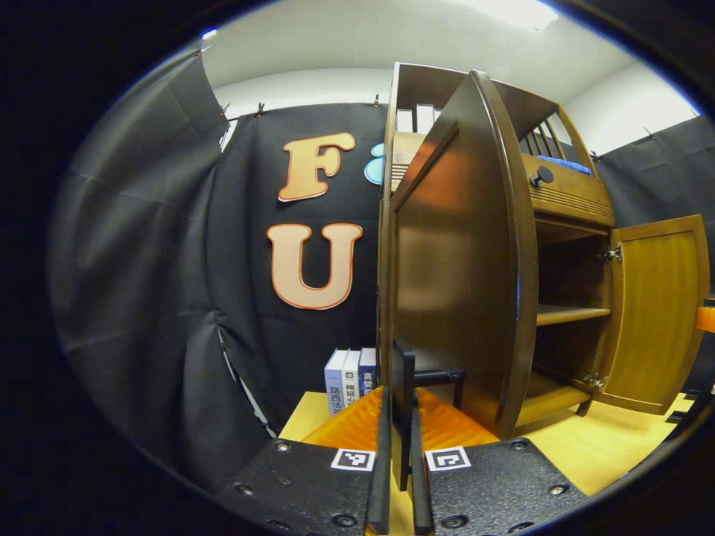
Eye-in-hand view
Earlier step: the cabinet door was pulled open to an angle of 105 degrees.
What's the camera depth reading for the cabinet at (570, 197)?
32.0 cm

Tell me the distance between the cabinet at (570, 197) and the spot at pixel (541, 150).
45.0 cm

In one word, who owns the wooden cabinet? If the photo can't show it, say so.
Unknown

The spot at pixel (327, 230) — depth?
73.5 cm

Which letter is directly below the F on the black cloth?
The letter U

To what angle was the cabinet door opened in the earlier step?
105 degrees

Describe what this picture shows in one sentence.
A gripper with black and orange parts is at the handle of an open brown cabinet door, with black cloth hung on the walls behind.

